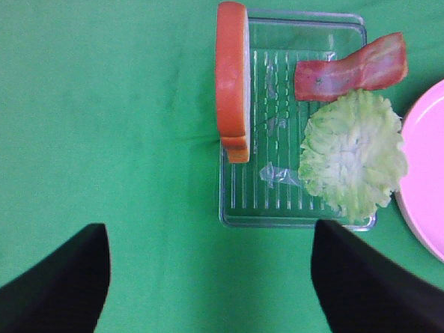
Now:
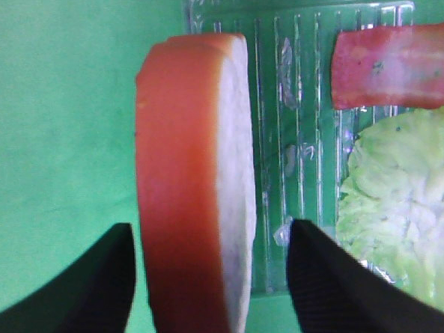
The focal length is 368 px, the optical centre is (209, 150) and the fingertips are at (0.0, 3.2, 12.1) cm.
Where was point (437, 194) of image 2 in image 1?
[353, 140]
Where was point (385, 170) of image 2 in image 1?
[325, 136]
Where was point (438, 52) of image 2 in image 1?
[347, 70]
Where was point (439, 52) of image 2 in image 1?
[347, 70]
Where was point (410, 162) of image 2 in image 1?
[338, 128]
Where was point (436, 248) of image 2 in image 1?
[356, 173]
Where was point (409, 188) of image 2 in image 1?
[339, 144]
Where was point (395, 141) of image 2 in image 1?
[330, 117]
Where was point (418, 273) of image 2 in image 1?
[349, 197]
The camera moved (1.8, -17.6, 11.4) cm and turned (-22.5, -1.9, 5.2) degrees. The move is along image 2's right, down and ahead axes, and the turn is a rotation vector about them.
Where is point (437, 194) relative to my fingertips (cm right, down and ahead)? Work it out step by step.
Match in image 1: (353, 140)
Lens distortion: small
Without the rotation = (353, 140) rotated by (22.5, 1.9, -5.2) degrees = (374, -31)
Shift in y = -31 - 194 = -225 px
Pixels from centre = -31 - 150 = -181 px
Depth = (focal length * move down - pixels from centre * move ahead) / shift = (368 * (-17.6) - (-181) * 11.4) / (-225) = (-6476.8 - (-2063.4)) / (-225) = -4413.4 / (-225) = 19.6 cm
Right of the camera = (x - centre x) * depth / focal length = (437 - 209) * 19.6 / 368 = 12.1 cm
Down from the camera = (y - centre y) * depth / focal length = (194 - 150) * 19.6 / 368 = 2.3 cm
Offset = (right, down, depth) - fingertips = (12.1, 2.3, 19.6) - (0.0, 3.2, 12.1) = (12.1, -0.9, 7.5) cm
Between the fingers? no
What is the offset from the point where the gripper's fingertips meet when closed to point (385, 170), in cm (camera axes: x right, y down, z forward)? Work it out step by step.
Match in image 1: (325, 136)
Lens distortion: small
Without the rotation = (325, 136) rotated by (22.5, 1.9, -5.2) degrees = (343, -33)
Shift in y = -33 - 170 = -203 px
Pixels from centre = -33 - 150 = -183 px
Depth = (focal length * move down - pixels from centre * move ahead) / shift = (368 * (-17.6) - (-183) * 11.4) / (-203) = (-6476.8 - (-2086.2)) / (-203) = -4390.6 / (-203) = 21.6 cm
Right of the camera = (x - centre x) * depth / focal length = (385 - 209) * 21.6 / 368 = 10.3 cm
Down from the camera = (y - centre y) * depth / focal length = (170 - 150) * 21.6 / 368 = 1.2 cm
Offset = (right, down, depth) - fingertips = (10.3, 1.2, 21.6) - (0.0, 3.2, 12.1) = (10.3, -2.0, 9.5) cm
Between the fingers? no
